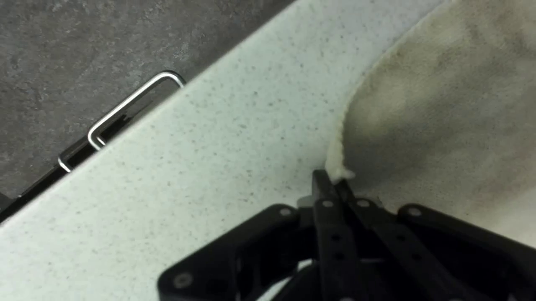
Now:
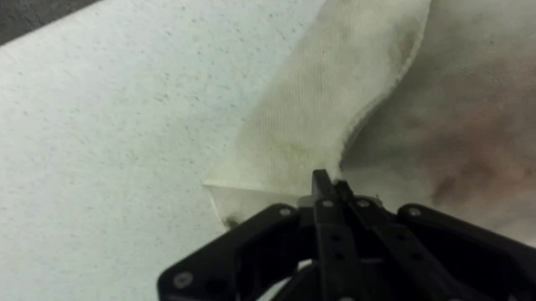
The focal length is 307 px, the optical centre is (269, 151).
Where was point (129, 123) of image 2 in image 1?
[212, 231]
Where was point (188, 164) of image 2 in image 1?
hidden
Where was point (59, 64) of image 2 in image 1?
[120, 190]
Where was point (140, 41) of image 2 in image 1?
[211, 142]
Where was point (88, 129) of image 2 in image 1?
[167, 247]
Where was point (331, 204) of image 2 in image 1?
on the gripper
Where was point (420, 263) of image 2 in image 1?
on the gripper
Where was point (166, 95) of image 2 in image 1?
[250, 192]
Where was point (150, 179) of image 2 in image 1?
hidden
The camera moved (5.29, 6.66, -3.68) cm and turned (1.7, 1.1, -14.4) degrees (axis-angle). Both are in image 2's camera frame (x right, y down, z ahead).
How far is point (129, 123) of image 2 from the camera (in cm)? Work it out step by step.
Same point in image 1: (212, 231)
Lens distortion: small
Corrected for the turn = (212, 231) rotated by (-1.7, -1.1, 14.4) degrees = (186, 223)
Shift in y = 223 − 123 = 100 px
Pixels from centre = 223 − 151 = 72 px
Depth = (focal length × move down − pixels from centre × move ahead) ÷ shift = (307 × 6.66 − 72 × (-3.68)) ÷ 100 = (2044.62 − (-264.96)) ÷ 100 = 2309.58 ÷ 100 = 23.1 cm
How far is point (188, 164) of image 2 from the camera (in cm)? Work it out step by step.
Same point in image 1: hidden, so can't triangulate
Depth ≈ 24.3 cm
